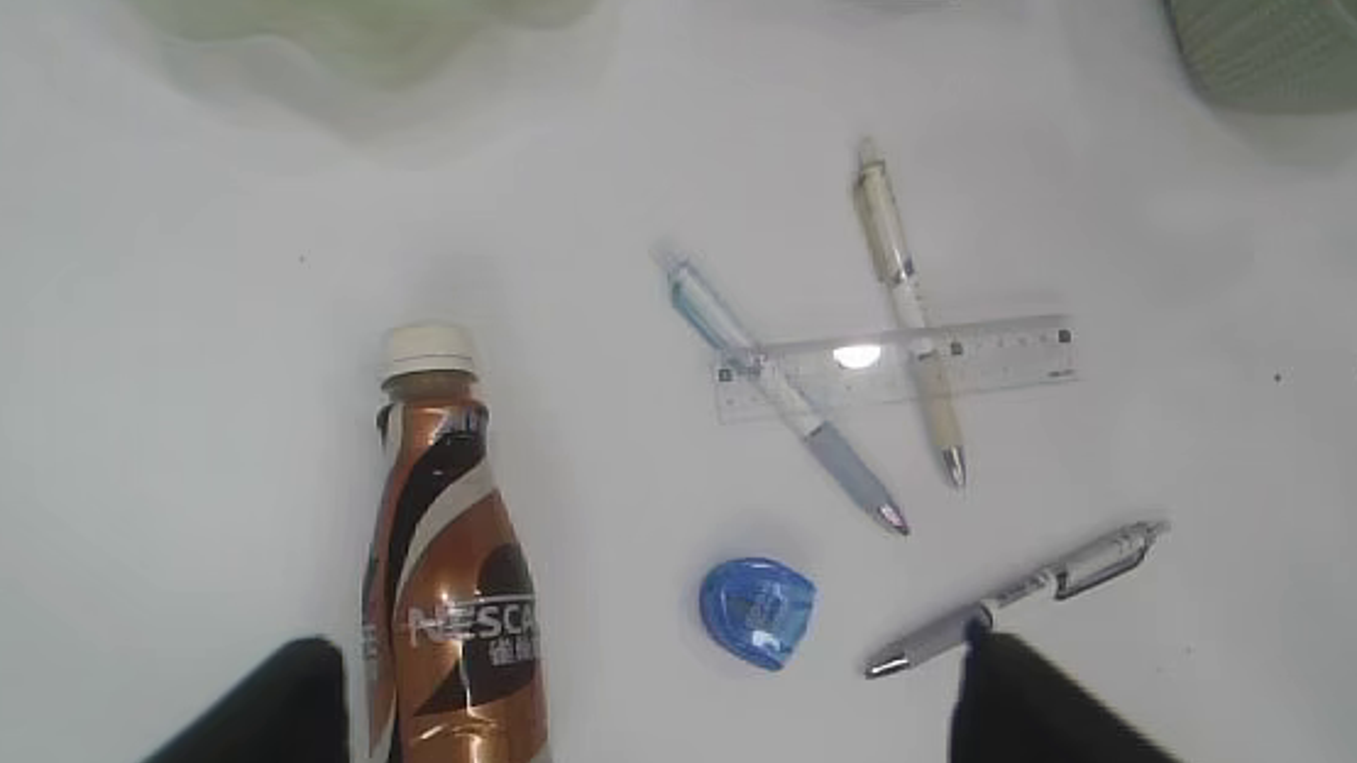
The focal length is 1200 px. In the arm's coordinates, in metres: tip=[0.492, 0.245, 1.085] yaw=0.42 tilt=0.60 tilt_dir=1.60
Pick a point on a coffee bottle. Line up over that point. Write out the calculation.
Coffee bottle: pixel (451, 595)
Going straight down, the gripper lands at: (422, 656)
Offset right in the picture: about 0.008 m
Offset up in the picture: about 0.018 m
Picture right, in the arm's axes = (cos(yaw), sin(yaw)) = (cos(0.42), sin(0.42)) = (0.913, 0.408)
Picture up, in the arm's axes = (-sin(yaw), cos(yaw)) = (-0.408, 0.913)
Move = offset right * picture right + offset up * picture up = 0.008 * (0.913, 0.408) + 0.018 * (-0.408, 0.913) = (0.000, 0.020) m
Target = tip + move = (0.492, 0.245) + (0.000, 0.020) = (0.492, 0.265) m
Length of the move = sqrt(0.000^2 + 0.020^2) = 0.02000 m
Lined up already (within 0.02 m)? 0.02000 >= 0.02, so no
